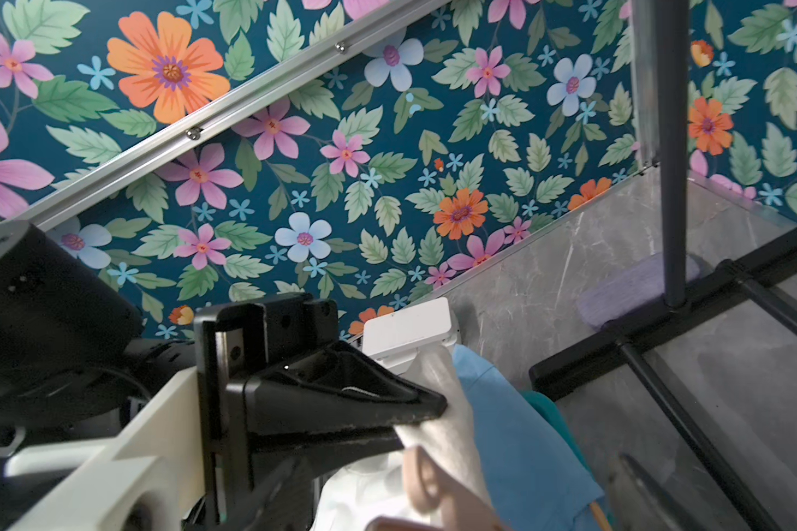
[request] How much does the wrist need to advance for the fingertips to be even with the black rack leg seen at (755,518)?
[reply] 12.7 centimeters
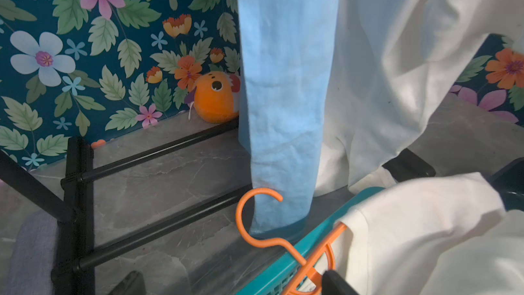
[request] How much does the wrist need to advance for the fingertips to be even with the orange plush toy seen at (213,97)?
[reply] 38.3 centimeters
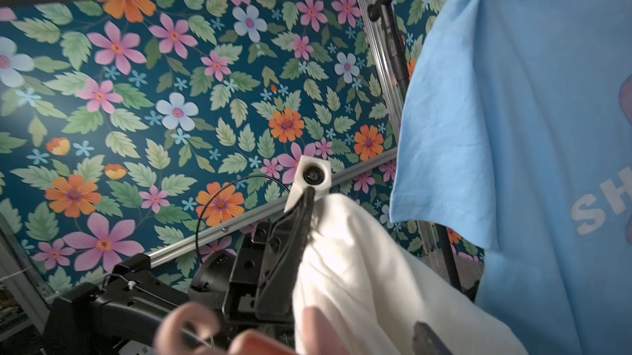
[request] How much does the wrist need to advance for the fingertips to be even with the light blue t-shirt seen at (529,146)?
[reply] 13.8 centimeters
